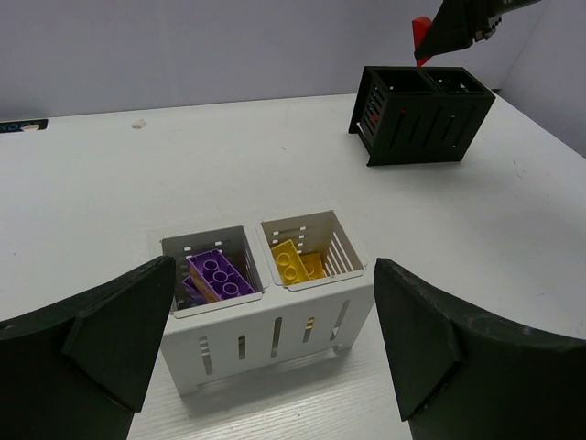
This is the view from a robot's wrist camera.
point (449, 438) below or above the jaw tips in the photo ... Below.
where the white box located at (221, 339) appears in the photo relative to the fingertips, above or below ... Below.
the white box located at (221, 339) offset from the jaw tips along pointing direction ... 2.9cm.
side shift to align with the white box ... 4.7cm to the left.
